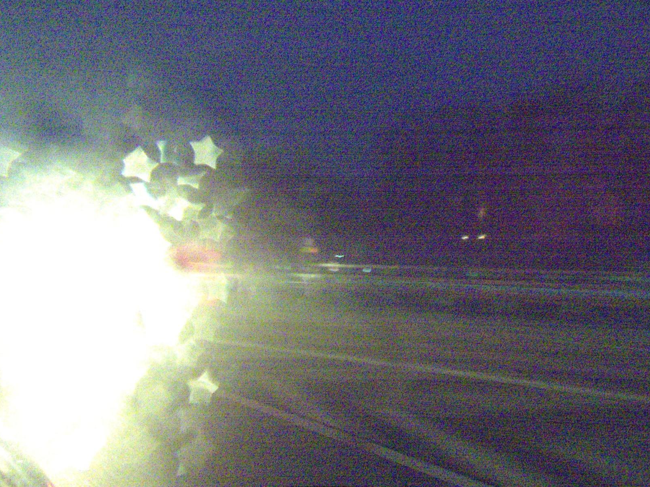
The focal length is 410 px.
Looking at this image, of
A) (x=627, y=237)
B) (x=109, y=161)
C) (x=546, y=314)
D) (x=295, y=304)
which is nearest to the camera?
(x=546, y=314)

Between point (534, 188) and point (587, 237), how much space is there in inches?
357

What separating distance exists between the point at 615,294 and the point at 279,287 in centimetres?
1149

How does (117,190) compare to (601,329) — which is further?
(117,190)

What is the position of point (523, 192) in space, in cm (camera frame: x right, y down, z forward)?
(1921, -479, 3901)

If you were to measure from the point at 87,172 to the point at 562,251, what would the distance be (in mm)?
70841

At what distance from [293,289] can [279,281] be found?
74cm

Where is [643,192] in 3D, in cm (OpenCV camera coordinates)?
(3219, -496, 4072)

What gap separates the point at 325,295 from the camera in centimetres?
1709

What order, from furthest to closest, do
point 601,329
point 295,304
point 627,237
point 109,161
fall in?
1. point 109,161
2. point 627,237
3. point 295,304
4. point 601,329

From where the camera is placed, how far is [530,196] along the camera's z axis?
3818 cm

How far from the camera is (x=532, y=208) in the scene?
123 feet

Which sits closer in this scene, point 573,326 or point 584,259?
point 573,326

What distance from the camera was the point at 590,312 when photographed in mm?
12064

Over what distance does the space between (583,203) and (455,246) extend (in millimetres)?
11855

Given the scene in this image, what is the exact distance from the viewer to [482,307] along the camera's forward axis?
45.1ft

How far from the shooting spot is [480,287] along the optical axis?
1330 cm

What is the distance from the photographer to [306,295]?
56.0ft

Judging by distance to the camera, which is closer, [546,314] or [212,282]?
[546,314]

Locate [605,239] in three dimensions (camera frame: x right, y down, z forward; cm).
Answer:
(2225, -32, 3198)

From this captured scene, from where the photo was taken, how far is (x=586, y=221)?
41.9 m

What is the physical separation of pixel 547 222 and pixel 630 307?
31.6 meters

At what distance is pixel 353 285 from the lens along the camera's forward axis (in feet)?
50.1
